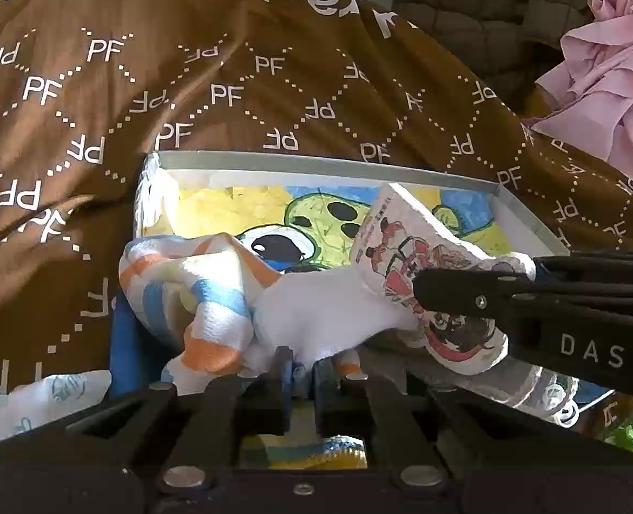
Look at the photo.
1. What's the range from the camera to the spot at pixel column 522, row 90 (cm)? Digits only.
59.1
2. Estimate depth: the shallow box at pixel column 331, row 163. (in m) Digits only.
0.340
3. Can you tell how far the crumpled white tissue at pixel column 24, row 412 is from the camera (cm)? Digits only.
9.4
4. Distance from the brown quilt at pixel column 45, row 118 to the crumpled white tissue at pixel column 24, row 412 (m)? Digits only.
0.245
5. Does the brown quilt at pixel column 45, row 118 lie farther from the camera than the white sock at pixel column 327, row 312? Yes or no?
yes
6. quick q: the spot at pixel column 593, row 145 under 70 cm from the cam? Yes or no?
yes
